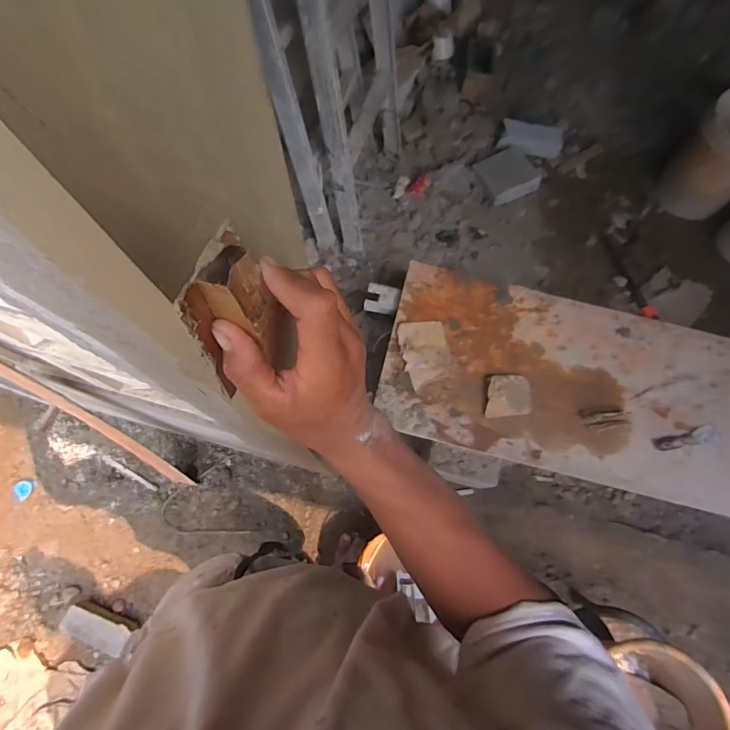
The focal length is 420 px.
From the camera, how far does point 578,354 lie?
127.0 cm

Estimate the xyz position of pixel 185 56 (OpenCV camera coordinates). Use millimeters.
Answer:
(-75, -129, 177)

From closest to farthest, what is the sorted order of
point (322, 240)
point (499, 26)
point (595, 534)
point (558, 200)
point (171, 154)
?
point (171, 154)
point (595, 534)
point (322, 240)
point (558, 200)
point (499, 26)

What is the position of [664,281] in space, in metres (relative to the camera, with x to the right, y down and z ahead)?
(1.194, -0.331, 1.694)

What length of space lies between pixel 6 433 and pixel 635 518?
2.135 metres

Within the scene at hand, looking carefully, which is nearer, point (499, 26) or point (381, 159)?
point (381, 159)

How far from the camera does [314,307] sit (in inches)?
8.99

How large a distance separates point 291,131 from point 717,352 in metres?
1.411

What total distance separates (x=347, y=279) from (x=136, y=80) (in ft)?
5.003

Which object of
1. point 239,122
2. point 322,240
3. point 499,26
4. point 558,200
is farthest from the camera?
point 499,26

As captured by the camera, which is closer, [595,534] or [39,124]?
[39,124]

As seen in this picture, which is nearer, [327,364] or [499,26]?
[327,364]

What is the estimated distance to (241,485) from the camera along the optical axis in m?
1.390

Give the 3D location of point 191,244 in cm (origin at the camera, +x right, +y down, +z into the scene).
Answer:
(-8.9, -6.2, 21.7)

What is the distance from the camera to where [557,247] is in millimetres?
1755

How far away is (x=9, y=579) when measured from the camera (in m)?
1.363

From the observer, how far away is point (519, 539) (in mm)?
1351

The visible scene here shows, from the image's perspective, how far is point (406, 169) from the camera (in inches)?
71.69

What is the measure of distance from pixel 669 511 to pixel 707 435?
36.7 cm

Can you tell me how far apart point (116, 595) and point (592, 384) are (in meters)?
1.571

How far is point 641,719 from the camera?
288 mm

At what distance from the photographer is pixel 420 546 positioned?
0.326 metres

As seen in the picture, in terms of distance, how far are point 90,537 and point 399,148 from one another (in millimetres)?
1860
